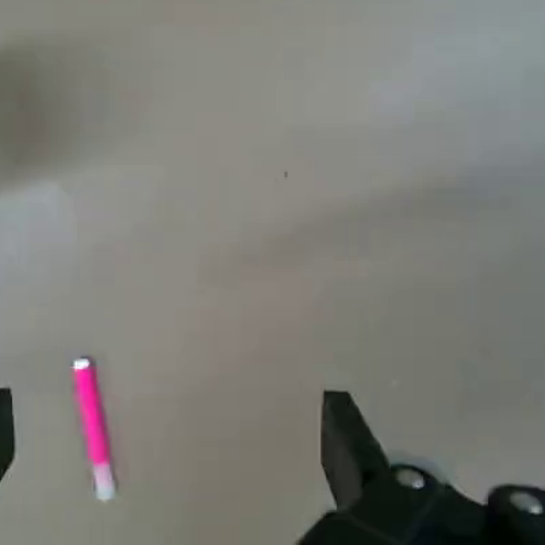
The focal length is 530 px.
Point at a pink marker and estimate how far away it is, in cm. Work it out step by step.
Position in the image: (89, 426)
Edge pixels: (82, 357), (107, 501)
Span in pixels = √((107 − 82)² + (501 − 357)²) = 146 px
True span ≈ 13.9 cm
Depth = focal length × true span ÷ span in pixels = 530 × 13.9 ÷ 146 = 50.5 cm
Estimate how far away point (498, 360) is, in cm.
47.9
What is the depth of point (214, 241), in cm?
46.8
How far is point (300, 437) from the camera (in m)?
0.486
